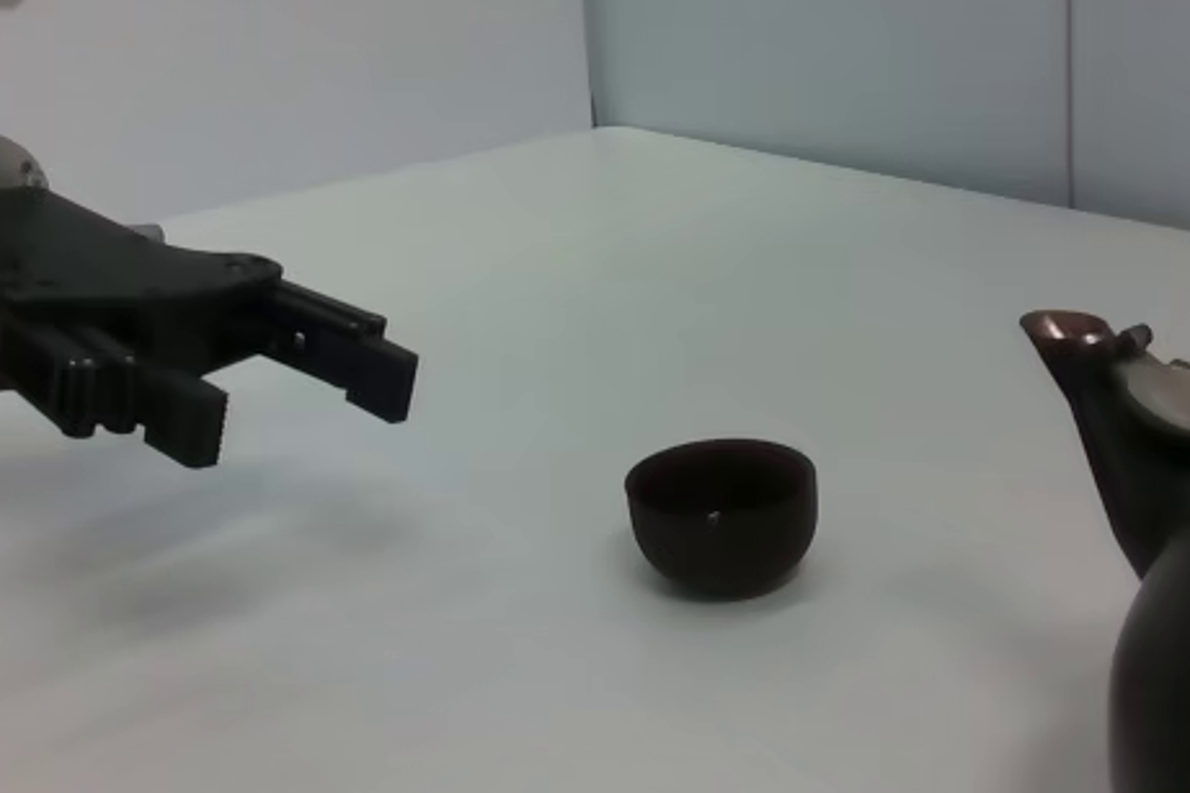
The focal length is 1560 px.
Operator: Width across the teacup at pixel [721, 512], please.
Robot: Probably around 5 centimetres.
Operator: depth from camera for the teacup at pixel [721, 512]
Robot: Looks like 43 centimetres.
